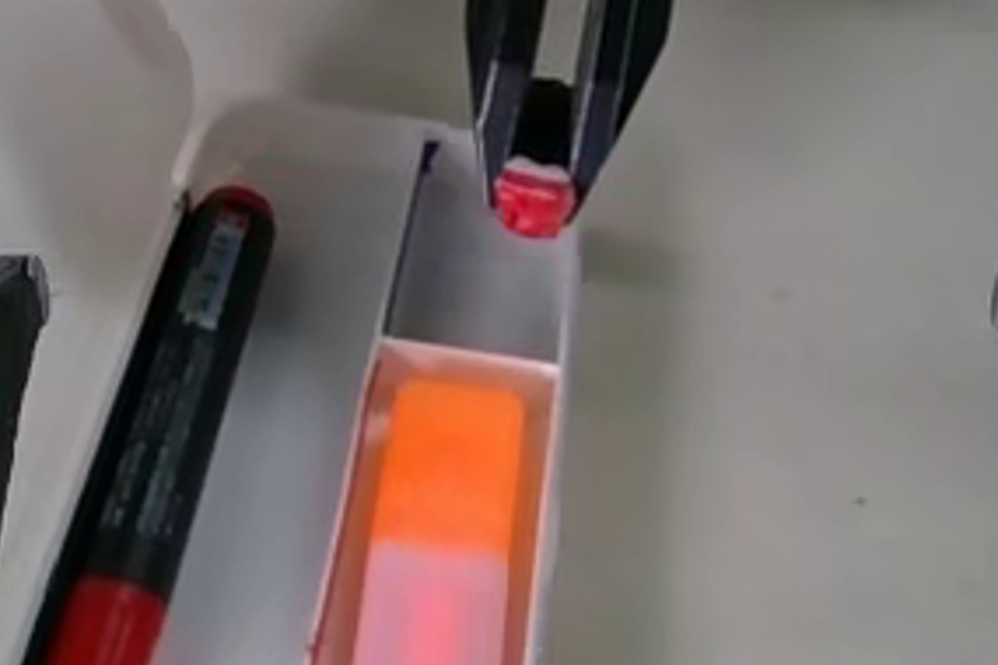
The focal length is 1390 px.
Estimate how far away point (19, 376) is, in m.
0.10
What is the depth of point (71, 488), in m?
0.25
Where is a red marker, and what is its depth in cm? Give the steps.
Pixel: (148, 481)
Opposite edges: (93, 476), (194, 505)
Apparent span = √((194 - 93)² + (505 - 476)²) = 105 px
True span ≈ 1.9 cm
Depth = focal length · true span / apparent span = 1390 · 1.9 / 105 = 25.2 cm
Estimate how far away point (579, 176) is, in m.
0.27
